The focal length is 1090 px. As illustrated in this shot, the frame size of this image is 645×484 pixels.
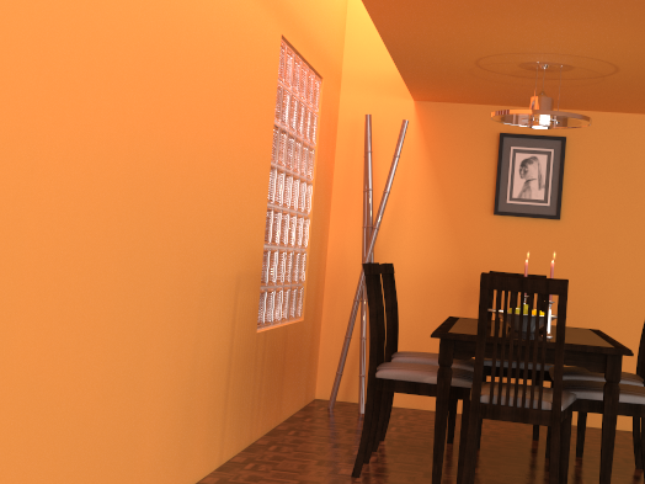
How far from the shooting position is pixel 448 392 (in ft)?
12.7

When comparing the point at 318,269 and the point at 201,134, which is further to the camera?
the point at 318,269

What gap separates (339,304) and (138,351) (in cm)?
318

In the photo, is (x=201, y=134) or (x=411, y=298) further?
(x=411, y=298)

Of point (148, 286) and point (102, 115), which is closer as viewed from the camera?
point (102, 115)

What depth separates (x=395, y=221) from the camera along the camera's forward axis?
20.1 ft

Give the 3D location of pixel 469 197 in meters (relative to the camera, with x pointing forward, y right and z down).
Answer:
(6.05, 0.82, -0.25)

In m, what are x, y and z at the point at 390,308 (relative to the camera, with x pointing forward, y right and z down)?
(4.66, 0.29, 0.28)

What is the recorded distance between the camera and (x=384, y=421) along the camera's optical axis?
4918 mm

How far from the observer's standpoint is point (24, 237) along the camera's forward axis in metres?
2.26

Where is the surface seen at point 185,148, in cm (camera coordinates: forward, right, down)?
(332, -42, -28)

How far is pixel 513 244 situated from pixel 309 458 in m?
2.15

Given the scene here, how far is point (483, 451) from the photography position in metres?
4.87

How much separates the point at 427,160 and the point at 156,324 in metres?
3.18

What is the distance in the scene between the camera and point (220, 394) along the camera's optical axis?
13.1ft

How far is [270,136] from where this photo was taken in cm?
447

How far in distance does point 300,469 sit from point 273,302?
0.95 m

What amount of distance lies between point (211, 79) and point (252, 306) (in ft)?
3.86

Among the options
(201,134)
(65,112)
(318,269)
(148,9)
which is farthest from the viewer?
(318,269)

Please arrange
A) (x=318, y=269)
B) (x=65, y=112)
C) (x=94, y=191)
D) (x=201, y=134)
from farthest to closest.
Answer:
(x=318, y=269), (x=201, y=134), (x=94, y=191), (x=65, y=112)

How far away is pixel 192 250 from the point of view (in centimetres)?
349

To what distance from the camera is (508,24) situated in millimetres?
3988

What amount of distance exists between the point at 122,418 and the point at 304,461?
148 cm
